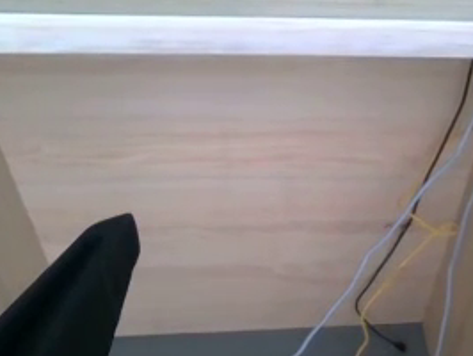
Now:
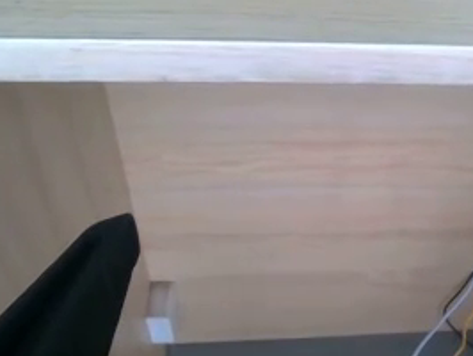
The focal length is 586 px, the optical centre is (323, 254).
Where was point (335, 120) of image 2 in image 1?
[207, 111]
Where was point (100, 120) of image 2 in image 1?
out of view
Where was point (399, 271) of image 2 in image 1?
[304, 264]
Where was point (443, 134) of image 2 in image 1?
[321, 125]
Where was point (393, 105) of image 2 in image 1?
[265, 96]
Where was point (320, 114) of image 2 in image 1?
[192, 106]
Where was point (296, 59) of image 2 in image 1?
out of view
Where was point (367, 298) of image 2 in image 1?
[276, 291]
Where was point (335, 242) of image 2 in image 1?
[232, 235]
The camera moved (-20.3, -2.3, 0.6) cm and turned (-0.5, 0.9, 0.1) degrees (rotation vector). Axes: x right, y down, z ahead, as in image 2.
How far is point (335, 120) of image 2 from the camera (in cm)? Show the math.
Same point in image 1: (207, 111)
Lens distortion: small
With the camera's turn undone = (207, 111) rotated by (0.5, -0.9, -0.1) degrees = (197, 105)
Parallax in x = 197 − 335 = -138 px
Pixels from centre = 197 − 323 = -126 px
Depth = (focal length × move right − pixels from centre × move ahead) ÷ parallax = (586 × (-20.3) − (-126) × 0.6) ÷ (-138) = (-11895.8 − (-75.6)) ÷ (-138) = -11820.2 ÷ (-138) = 85.7 cm
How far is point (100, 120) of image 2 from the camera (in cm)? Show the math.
Same point in image 1: out of view, so can't triangulate
Depth by eye ≈ 74.8 cm
